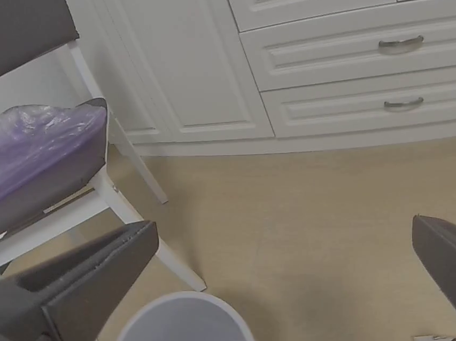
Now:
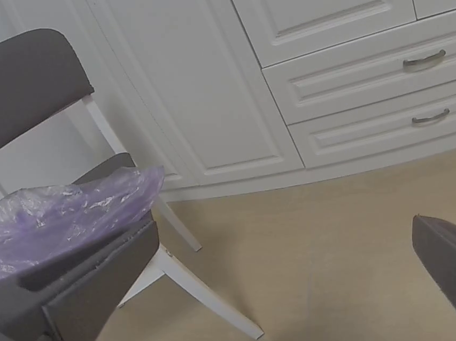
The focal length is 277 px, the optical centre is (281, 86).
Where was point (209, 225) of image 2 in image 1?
[179, 181]
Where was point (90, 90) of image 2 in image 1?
[75, 36]
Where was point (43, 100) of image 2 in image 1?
[31, 41]
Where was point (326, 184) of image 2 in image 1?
[295, 156]
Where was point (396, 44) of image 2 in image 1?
[373, 24]
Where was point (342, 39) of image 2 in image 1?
[319, 12]
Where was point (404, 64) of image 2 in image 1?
[380, 45]
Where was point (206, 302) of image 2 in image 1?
hidden
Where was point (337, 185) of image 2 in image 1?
[304, 159]
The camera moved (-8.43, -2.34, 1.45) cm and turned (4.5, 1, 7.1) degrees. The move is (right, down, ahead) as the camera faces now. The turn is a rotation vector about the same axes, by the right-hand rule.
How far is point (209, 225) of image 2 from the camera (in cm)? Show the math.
In image 1: (179, 181)
Lens distortion: too large to triangulate
Depth by eye ≈ 88.7 cm
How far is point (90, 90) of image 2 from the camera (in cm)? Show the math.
In image 1: (75, 36)
Lens distortion: too large to triangulate
Depth by eye ≈ 57.8 cm
